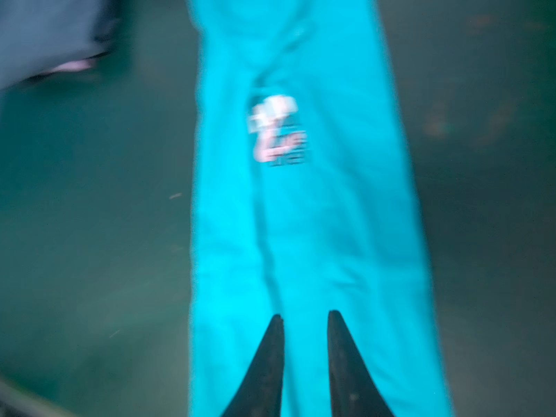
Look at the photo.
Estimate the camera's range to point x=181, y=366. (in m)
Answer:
0.267 m
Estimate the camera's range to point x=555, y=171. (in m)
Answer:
0.163 m
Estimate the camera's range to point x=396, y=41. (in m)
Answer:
0.225 m
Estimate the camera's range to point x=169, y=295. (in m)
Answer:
0.287 m
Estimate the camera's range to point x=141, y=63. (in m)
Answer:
0.375 m
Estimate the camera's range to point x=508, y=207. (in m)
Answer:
0.172 m
